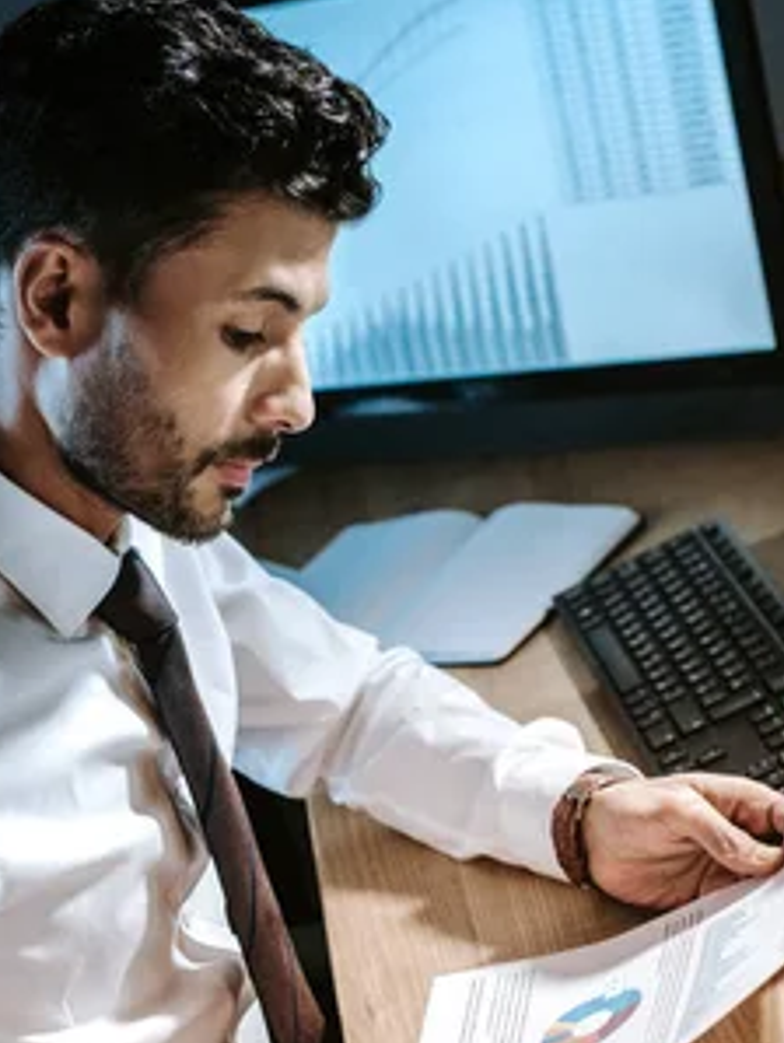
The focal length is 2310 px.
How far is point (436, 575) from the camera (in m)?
1.93
